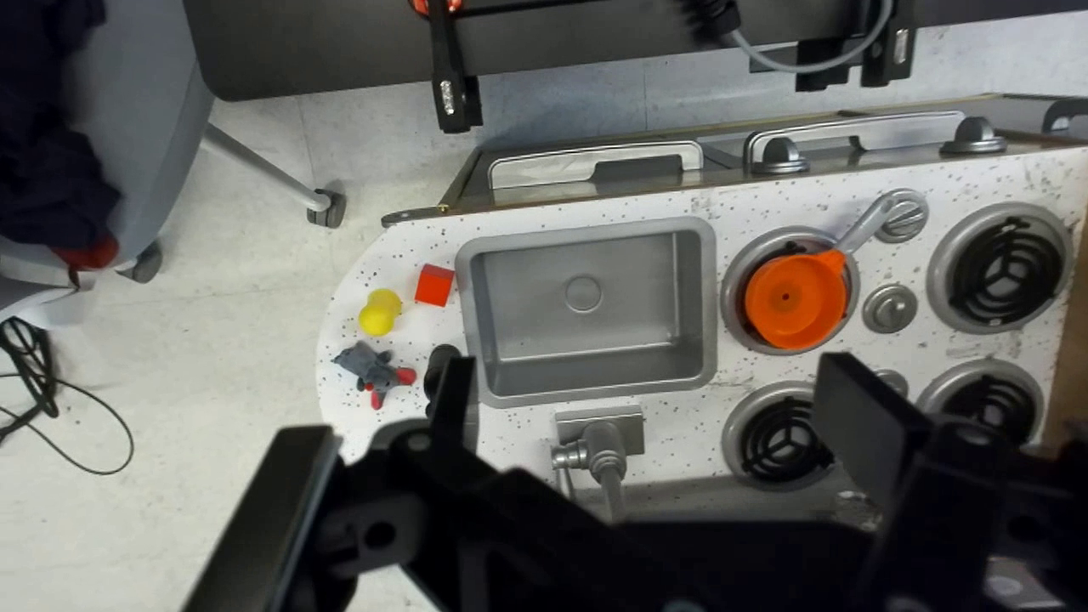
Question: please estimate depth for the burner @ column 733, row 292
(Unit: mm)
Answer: 616mm

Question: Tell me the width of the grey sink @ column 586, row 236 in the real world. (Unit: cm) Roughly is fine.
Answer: 18cm

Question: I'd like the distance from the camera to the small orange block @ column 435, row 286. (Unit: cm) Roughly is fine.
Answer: 58cm

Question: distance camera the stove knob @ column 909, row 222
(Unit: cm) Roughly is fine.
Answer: 59cm

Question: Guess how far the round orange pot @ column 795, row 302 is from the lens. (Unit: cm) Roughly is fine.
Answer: 59cm

